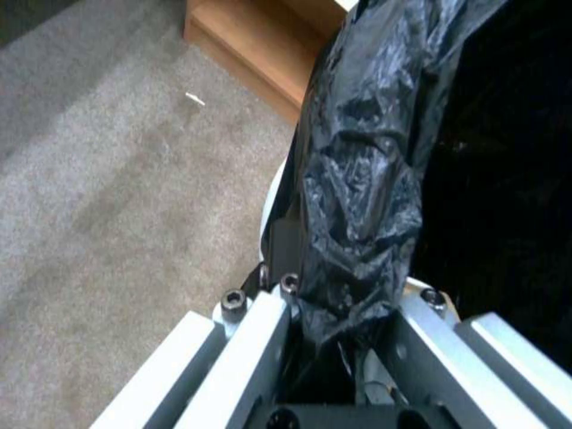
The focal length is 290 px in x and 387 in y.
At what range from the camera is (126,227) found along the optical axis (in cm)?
53.6

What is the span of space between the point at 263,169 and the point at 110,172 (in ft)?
1.08

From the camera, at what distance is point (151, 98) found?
0.67 m

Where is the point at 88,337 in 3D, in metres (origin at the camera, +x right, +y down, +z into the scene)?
(-0.308, 0.145, 0.451)

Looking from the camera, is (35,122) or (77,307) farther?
(35,122)

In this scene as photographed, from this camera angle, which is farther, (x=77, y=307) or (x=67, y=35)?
(x=67, y=35)

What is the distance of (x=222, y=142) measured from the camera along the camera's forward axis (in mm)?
697

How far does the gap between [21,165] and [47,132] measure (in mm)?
66

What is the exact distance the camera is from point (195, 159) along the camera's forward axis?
648 millimetres

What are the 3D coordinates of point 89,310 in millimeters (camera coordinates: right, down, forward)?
(-315, 116, 465)

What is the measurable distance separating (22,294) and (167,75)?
452 millimetres

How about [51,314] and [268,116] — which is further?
[268,116]

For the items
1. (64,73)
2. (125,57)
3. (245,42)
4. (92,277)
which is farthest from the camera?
(245,42)

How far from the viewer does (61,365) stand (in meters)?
0.42

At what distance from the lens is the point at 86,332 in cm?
45.3

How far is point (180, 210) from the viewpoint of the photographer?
591 mm

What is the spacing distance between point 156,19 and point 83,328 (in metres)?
0.61

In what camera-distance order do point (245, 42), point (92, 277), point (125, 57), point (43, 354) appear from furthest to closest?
1. point (245, 42)
2. point (125, 57)
3. point (92, 277)
4. point (43, 354)

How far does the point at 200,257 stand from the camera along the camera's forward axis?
57.1cm

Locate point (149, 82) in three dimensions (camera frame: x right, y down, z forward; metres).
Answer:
(-0.317, -0.232, 0.678)

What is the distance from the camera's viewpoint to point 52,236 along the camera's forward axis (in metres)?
0.48

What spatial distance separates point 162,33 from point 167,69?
9.8 cm

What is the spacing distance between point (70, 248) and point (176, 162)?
0.748ft
